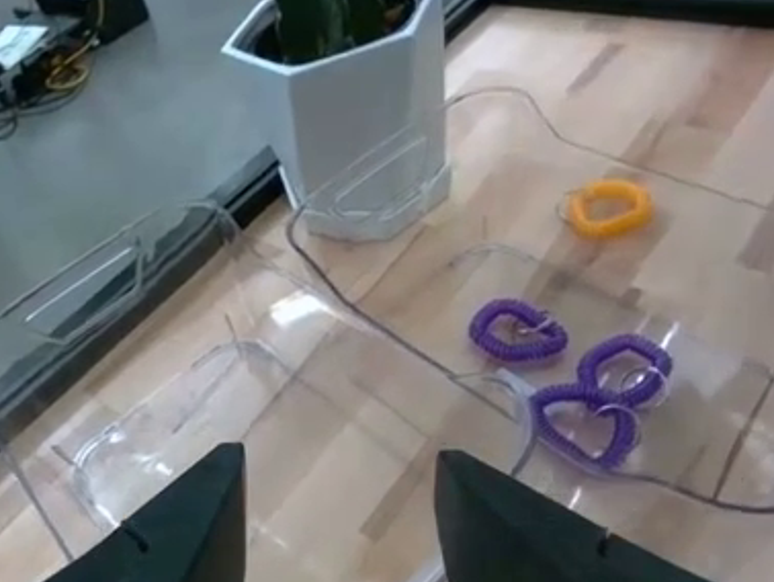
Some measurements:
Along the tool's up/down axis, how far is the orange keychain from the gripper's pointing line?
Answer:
1.1 cm up
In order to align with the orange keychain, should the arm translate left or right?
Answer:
right
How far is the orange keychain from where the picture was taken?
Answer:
around 44.7 cm
